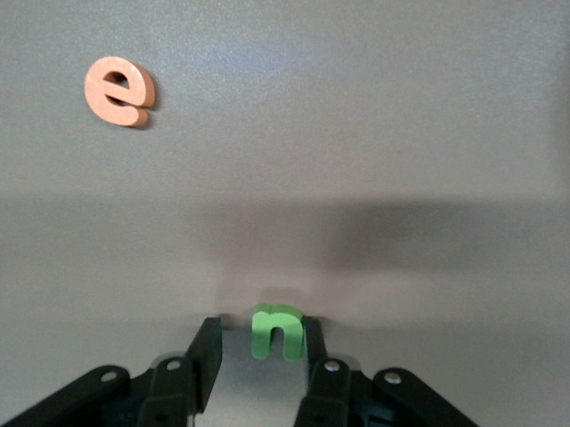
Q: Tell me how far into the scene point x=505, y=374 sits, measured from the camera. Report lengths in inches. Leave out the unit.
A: 6.2
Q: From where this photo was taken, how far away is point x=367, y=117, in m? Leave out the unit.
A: 0.139
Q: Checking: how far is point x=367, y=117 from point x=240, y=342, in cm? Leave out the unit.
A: 11.7
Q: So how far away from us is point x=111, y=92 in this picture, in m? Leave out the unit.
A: 0.135
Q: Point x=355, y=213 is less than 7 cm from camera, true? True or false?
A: False.
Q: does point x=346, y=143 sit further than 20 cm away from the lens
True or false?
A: False.
